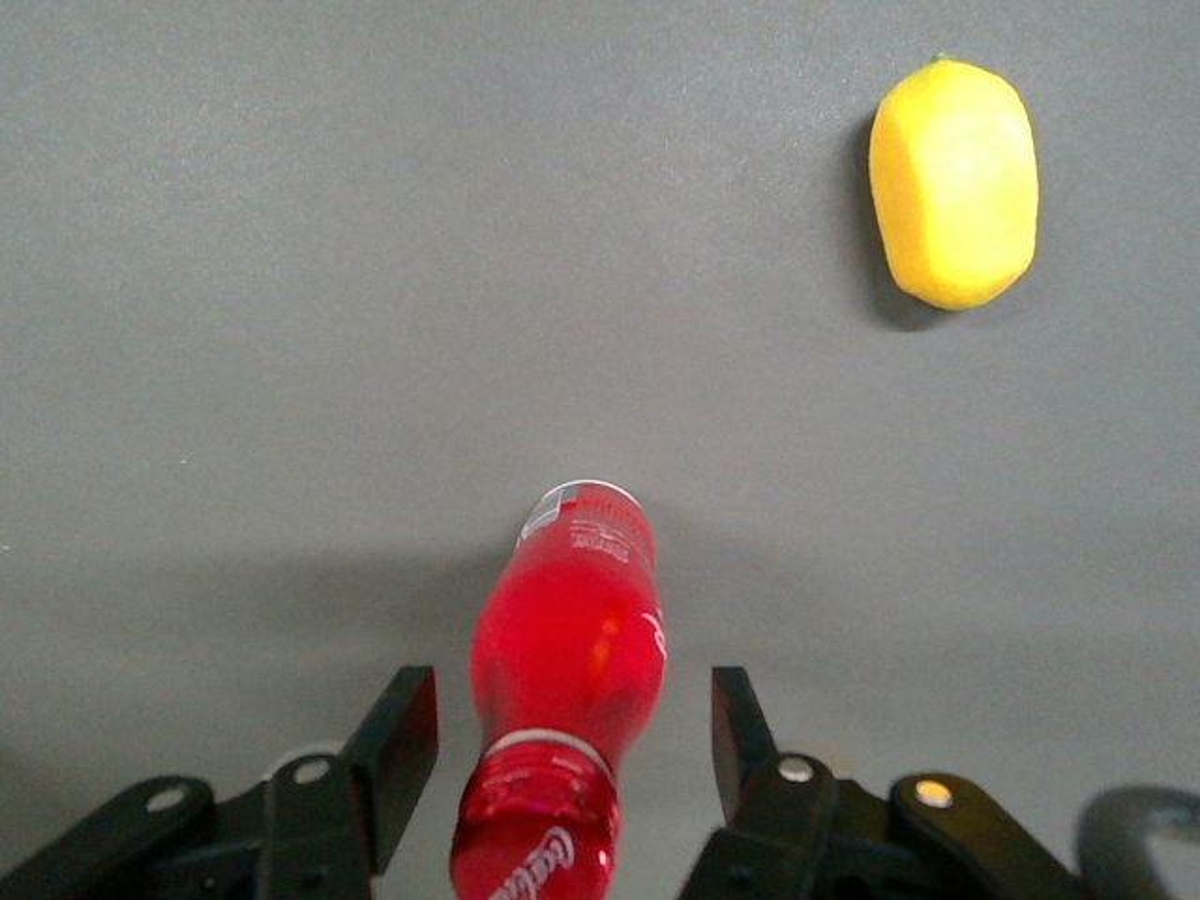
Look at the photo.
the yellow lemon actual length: 8.2 cm.
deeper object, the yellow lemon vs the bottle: The yellow lemon.
